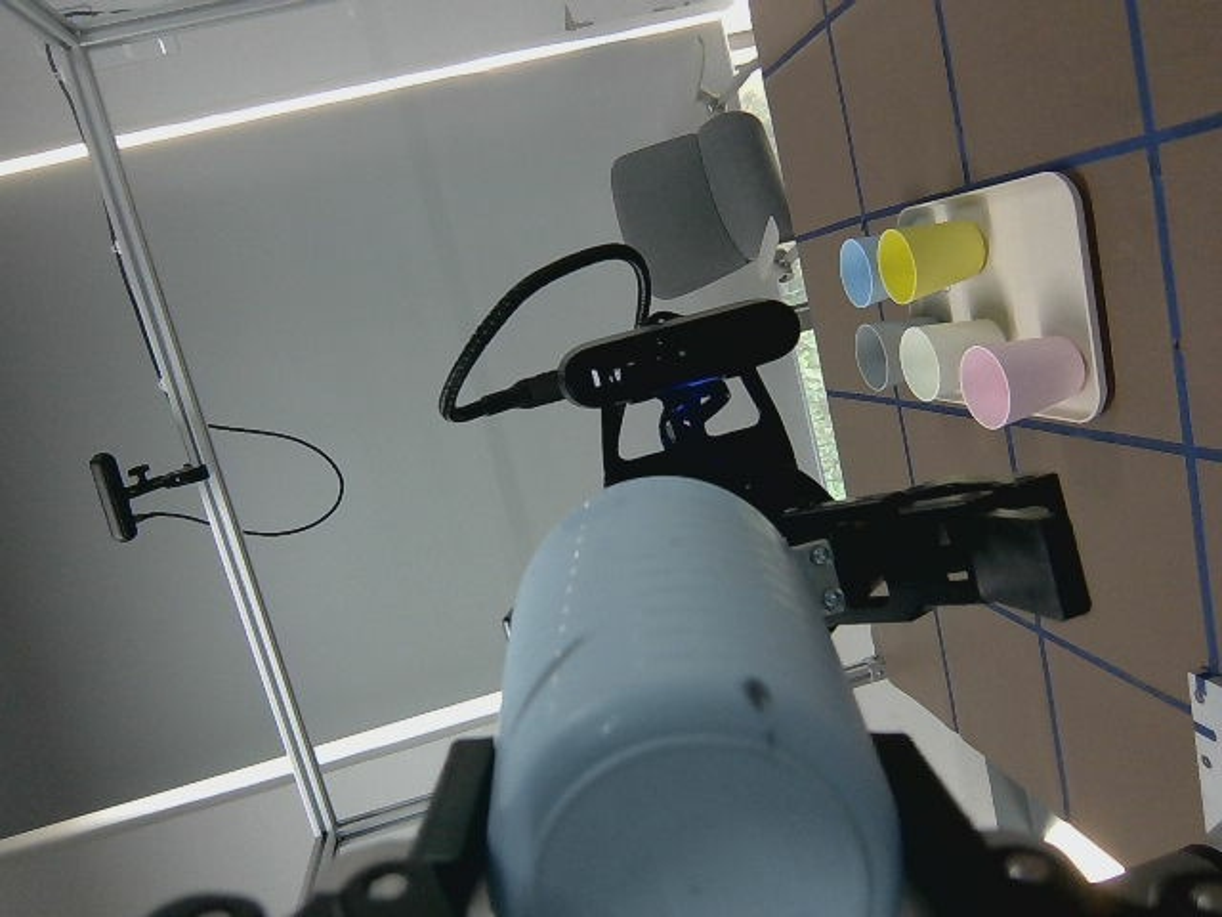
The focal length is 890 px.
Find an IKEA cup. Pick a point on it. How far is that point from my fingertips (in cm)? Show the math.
Where the fingertips would meet: pixel (680, 778), depth ≈ 16.0 cm
IKEA cup: pixel (923, 258), depth ≈ 87.4 cm
Ahead = object depth − fingertip depth = 87.4 − 16.0 = 71.4 cm
Right of the fingertips ≈ 29.2 cm
Down from the fingertips ≈ -25.4 cm
Straight-line distance = √(ahead² + right² + down²) = √(71.4² + 29.2² + (-25.4)²) = 81.2 cm
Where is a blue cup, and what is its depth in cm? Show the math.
Location: (860, 253)
Edge pixels: (857, 237), (866, 305)
Size in pixels = √((866 − 857)² + (305 − 237)²) = 69 px
Real size ≈ 7.5 cm
Depth = focal length × real size ÷ size in pixels = 890 × 7.5 ÷ 69 = 96.7 cm
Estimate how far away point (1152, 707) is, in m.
0.819
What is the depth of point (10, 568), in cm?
244.8
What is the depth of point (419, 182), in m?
2.375
